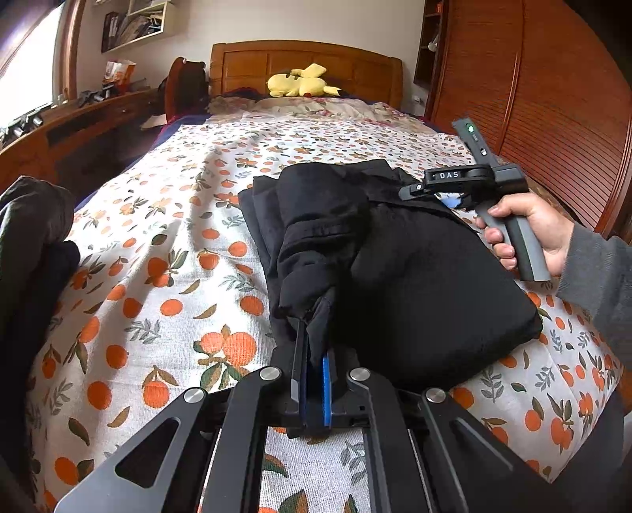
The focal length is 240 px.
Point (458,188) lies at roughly 22.7 centimetres from the camera.
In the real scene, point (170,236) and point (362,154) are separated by 52.8 centimetres, point to point.
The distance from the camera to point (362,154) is 59.7 centimetres.
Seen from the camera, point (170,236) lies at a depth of 25.1 centimetres.
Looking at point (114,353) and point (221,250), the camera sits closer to point (114,353).
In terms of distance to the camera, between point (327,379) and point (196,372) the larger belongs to point (196,372).
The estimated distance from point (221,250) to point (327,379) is 21.2 centimetres.
